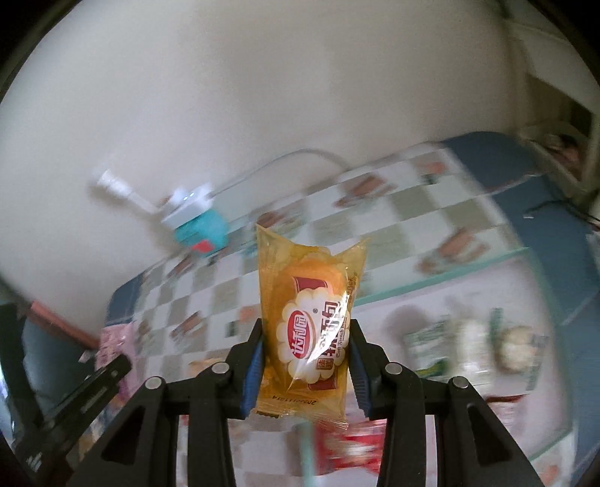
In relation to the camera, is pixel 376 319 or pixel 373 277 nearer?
pixel 376 319

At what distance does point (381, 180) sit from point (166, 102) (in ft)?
1.288

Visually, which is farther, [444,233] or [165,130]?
[165,130]

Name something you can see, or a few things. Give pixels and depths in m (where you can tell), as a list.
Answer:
- yellow cake packet (311,318): 0.097 m
- purple Swiss roll packet (116,345)

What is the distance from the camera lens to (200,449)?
4.0cm

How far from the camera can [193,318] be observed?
382mm

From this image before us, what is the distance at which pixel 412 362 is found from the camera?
18.9cm

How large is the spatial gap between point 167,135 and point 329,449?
50.1 cm

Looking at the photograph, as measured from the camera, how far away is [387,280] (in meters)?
0.271

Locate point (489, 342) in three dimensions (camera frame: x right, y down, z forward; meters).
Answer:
(0.186, 0.078, 0.166)

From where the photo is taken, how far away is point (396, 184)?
0.344 meters

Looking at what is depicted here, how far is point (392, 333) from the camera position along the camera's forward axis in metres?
0.233

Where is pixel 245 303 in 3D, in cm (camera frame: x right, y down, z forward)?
(-9.1, 6.1, 34.8)

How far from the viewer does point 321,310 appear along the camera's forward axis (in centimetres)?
9.8

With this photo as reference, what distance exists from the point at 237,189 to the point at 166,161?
0.516 feet

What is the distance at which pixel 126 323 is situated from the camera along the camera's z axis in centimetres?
49.3

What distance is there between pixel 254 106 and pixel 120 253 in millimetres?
553

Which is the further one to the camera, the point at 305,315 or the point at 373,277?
the point at 373,277
